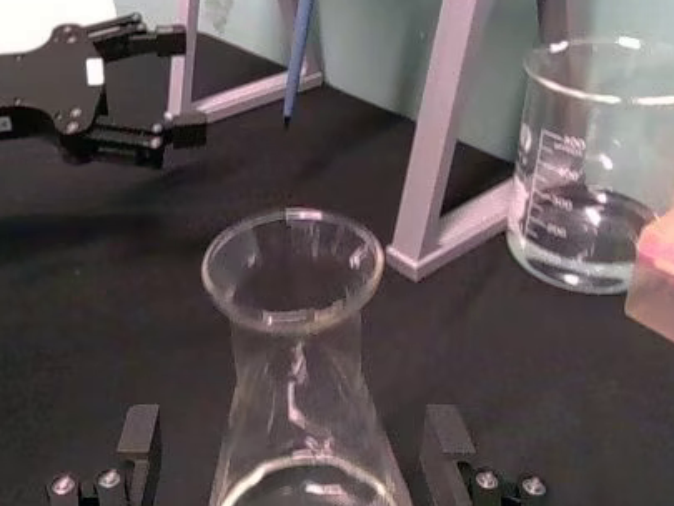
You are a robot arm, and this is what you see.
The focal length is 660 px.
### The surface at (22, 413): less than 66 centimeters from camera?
Yes

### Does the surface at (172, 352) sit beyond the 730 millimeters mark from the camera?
No

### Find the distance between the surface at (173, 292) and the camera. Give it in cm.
38 centimeters

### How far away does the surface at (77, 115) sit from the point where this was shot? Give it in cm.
32 centimeters

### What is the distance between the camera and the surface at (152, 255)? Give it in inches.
16 inches

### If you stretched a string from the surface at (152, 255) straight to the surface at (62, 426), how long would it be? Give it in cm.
14 centimeters

